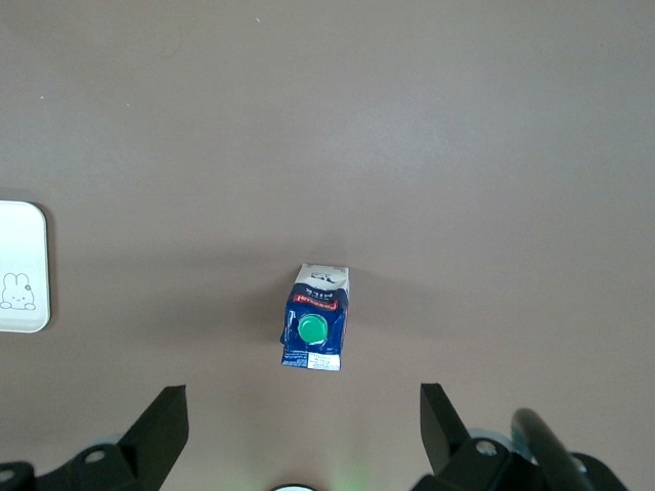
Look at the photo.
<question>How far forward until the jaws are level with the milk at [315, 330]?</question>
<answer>approximately 28.4 cm</answer>
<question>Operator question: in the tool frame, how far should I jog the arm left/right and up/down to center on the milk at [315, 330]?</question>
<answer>0.3 cm to the left; 6.9 cm down</answer>
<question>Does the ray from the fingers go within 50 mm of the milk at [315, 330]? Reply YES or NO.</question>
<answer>NO</answer>
